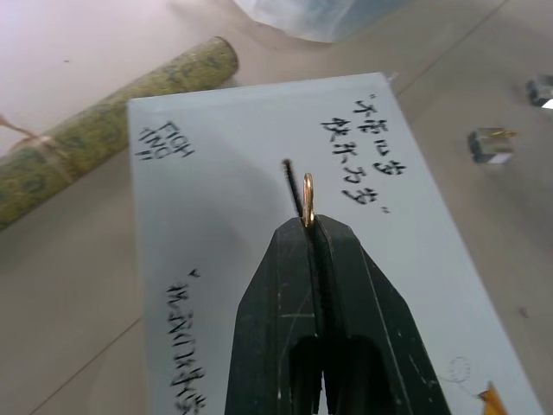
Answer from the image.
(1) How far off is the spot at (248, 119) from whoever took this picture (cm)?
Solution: 14.0cm from the camera.
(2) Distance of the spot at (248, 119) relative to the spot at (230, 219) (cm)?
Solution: Close to 4.4cm.
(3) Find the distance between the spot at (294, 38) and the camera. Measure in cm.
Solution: Estimated at 34.3cm.
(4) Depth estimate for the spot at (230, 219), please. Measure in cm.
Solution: Its depth is about 12.1cm.
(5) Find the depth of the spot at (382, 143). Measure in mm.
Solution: Roughly 146mm.
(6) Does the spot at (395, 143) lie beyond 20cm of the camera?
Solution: no
